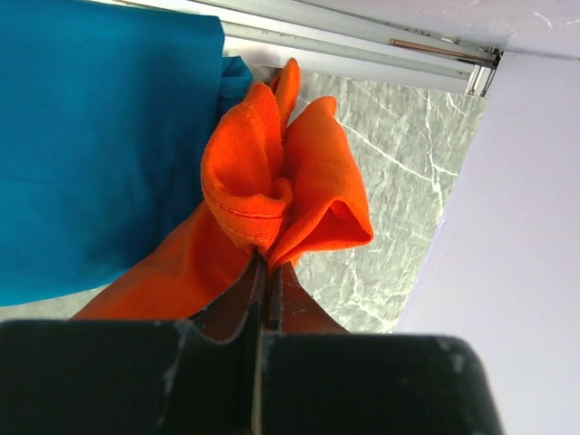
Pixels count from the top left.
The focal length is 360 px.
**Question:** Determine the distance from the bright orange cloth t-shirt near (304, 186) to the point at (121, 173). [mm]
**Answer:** Roughly 154 millimetres

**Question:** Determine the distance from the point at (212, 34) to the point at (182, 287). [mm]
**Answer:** Roughly 176 millimetres

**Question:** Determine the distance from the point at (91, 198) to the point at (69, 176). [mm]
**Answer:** Roughly 21 millimetres

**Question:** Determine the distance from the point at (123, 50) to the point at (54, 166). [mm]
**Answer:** Roughly 85 millimetres

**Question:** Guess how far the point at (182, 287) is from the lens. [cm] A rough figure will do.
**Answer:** Roughly 18 centimetres

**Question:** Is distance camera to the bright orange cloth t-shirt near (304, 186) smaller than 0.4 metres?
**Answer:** Yes

